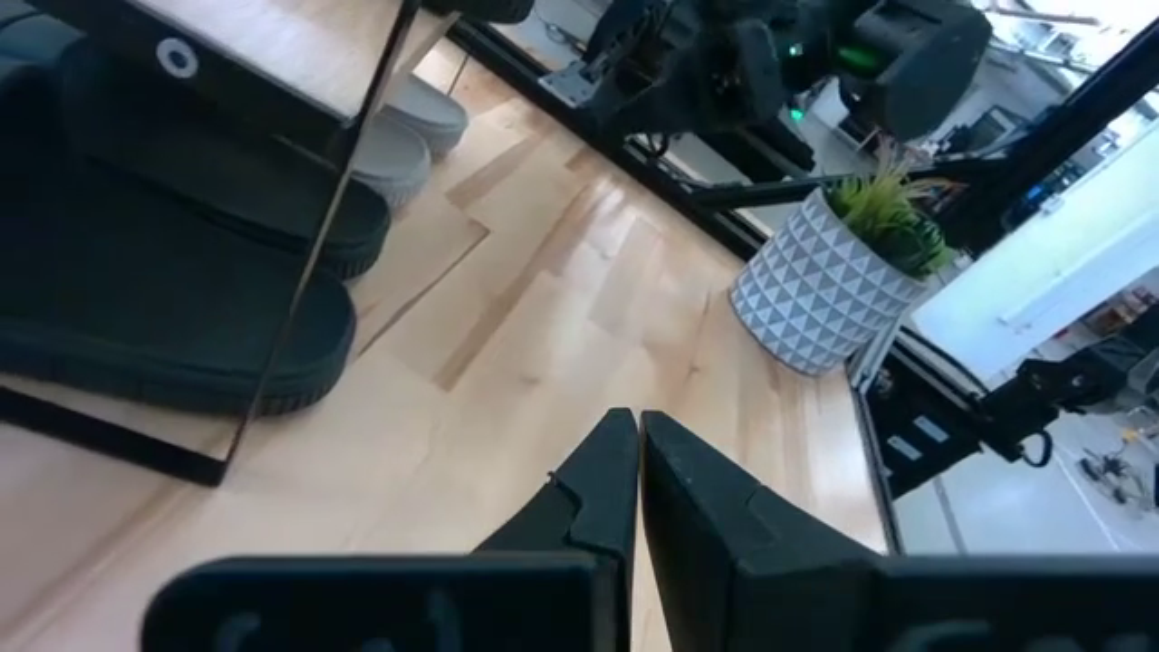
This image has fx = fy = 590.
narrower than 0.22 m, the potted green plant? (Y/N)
Y
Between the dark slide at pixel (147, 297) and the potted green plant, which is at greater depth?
the potted green plant
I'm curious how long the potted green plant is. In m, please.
0.203 m
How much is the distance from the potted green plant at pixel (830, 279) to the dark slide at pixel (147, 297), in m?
0.499 m
